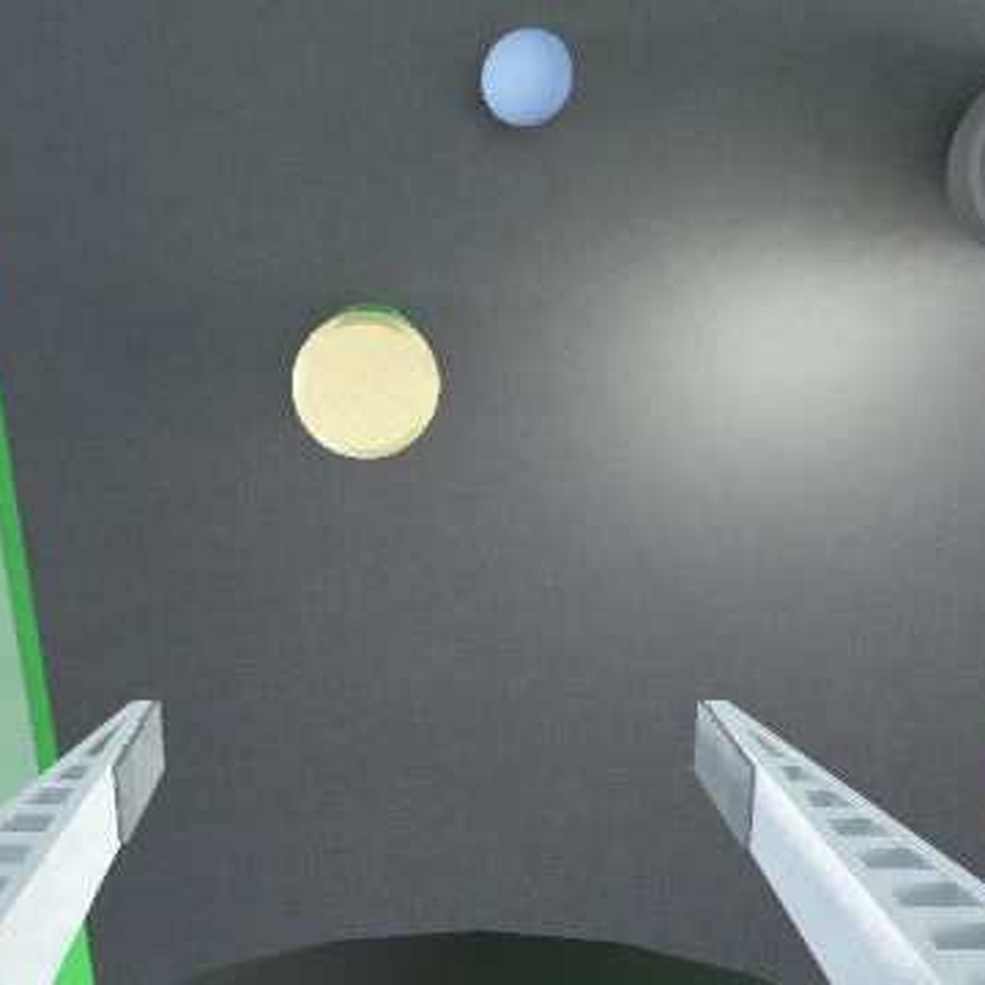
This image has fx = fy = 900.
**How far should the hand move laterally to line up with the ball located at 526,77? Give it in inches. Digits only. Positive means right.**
+2

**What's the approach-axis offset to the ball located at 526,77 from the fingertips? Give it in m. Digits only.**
0.28

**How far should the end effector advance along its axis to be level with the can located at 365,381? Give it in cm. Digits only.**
19

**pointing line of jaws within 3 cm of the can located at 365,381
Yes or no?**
No

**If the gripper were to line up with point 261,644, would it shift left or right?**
left

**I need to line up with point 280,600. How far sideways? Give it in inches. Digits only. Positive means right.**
-3

